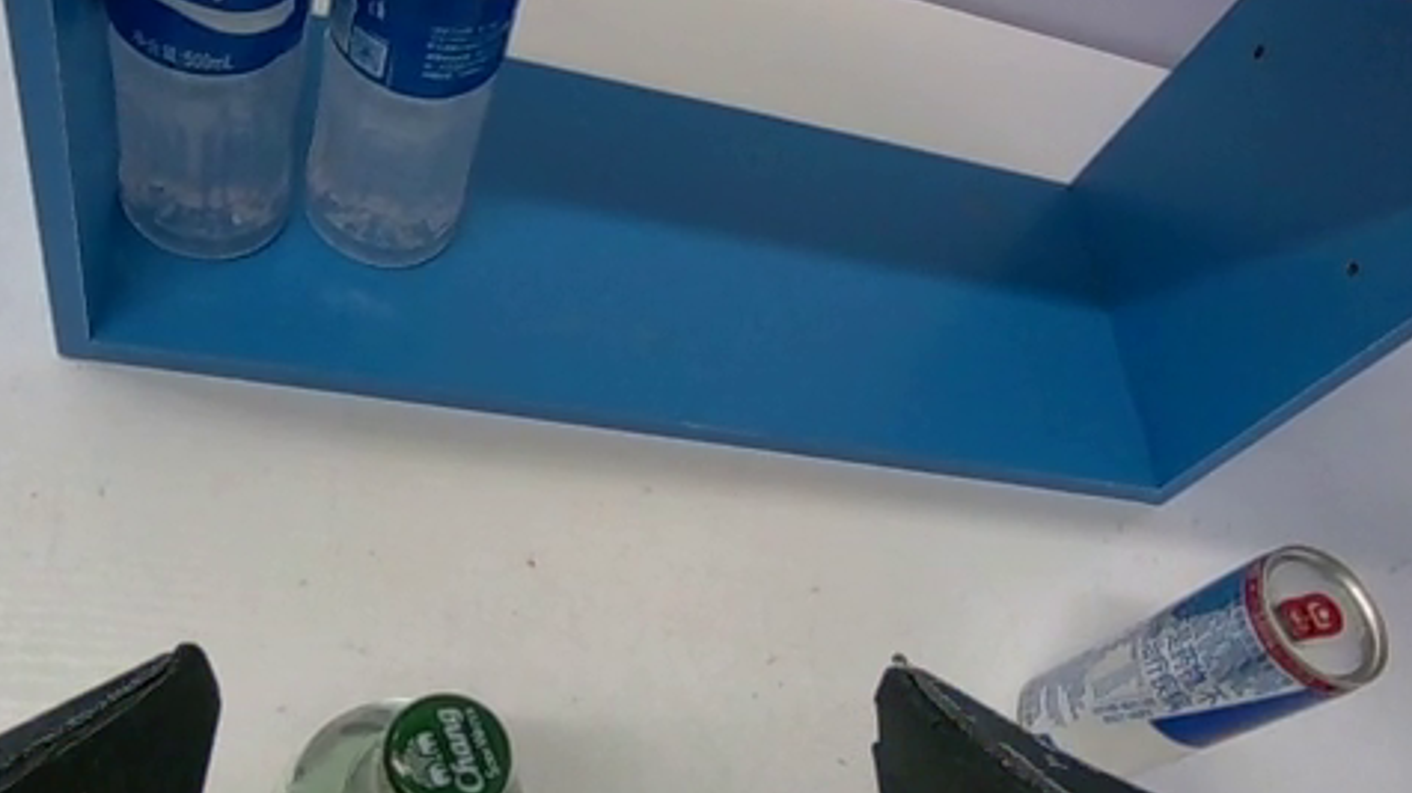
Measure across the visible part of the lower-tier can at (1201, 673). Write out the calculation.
Real size ≈ 5.1 cm
Edge pixels: (1175, 604), (1226, 737)
Apparent size = √((1226 - 1175)² + (737 - 604)²) = 142 px
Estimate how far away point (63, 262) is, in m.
0.389
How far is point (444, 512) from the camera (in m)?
0.455
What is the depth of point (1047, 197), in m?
0.644
